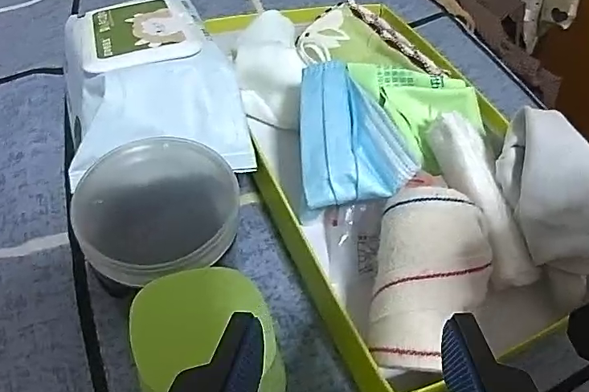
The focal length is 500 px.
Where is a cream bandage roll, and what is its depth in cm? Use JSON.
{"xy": [424, 273], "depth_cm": 19.2}
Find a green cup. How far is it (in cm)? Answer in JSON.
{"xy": [191, 337], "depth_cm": 15.0}
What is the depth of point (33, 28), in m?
0.357
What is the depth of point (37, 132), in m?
0.273
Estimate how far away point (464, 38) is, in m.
0.410
